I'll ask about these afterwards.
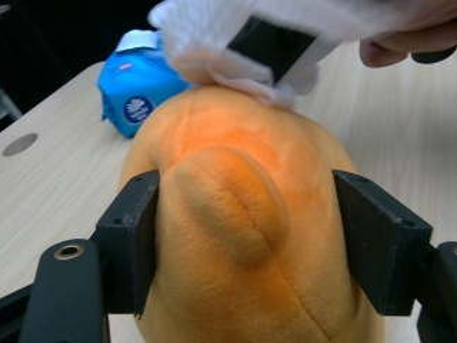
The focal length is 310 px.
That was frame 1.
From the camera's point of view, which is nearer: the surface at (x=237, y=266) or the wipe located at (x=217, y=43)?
surface at (x=237, y=266)
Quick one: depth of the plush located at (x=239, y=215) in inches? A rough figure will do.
3
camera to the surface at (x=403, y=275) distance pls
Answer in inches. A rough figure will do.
3
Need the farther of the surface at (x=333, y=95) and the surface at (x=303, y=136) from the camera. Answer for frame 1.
surface at (x=333, y=95)
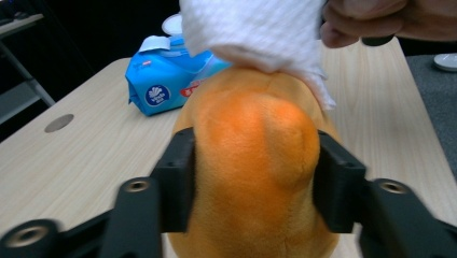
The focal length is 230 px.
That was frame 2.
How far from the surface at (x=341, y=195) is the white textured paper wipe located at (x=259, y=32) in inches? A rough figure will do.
3
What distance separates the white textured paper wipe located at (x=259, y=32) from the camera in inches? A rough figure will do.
4
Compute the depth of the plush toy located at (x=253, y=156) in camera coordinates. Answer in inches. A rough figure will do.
3
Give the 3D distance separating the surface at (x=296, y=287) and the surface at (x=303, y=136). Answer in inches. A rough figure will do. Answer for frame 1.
2
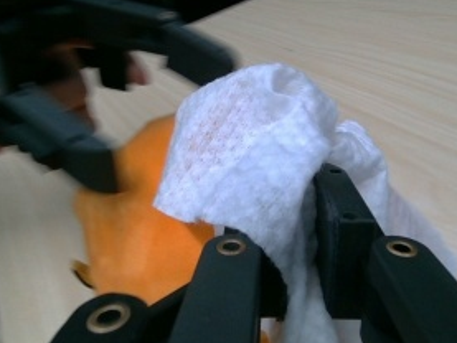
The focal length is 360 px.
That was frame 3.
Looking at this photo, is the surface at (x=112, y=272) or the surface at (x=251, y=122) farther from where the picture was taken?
surface at (x=112, y=272)
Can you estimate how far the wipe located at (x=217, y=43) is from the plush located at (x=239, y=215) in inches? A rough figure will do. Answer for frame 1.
2
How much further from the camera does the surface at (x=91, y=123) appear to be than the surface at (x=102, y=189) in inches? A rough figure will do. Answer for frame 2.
5
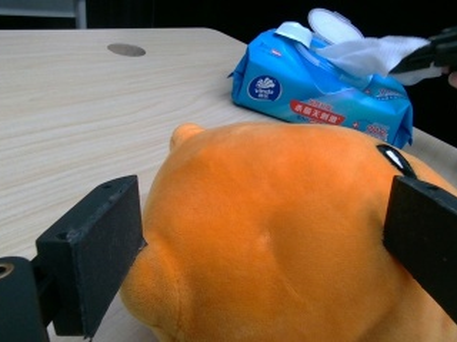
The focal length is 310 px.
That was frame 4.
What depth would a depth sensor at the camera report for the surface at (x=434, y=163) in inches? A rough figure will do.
14
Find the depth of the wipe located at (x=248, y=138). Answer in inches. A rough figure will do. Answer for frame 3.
3
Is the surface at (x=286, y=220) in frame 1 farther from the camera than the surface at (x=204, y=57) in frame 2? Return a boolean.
False
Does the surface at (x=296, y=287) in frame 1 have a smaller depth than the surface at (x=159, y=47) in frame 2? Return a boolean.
True
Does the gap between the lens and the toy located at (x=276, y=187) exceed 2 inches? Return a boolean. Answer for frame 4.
True
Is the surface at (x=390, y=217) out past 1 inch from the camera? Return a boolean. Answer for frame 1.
True
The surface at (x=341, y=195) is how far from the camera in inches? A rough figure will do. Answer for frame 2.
3
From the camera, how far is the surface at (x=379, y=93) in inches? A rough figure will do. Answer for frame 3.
12
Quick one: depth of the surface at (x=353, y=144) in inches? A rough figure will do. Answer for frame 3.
4
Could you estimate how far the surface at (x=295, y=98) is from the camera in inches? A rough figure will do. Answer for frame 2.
4
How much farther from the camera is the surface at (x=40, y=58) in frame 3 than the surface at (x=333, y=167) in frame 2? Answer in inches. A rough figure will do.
4
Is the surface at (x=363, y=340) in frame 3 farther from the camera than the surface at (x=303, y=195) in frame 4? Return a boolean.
False
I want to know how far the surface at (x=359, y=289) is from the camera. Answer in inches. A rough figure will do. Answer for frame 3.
3
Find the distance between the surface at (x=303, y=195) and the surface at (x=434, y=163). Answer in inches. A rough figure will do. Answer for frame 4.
14
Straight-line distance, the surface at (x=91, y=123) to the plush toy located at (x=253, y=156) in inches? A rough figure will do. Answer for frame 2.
15
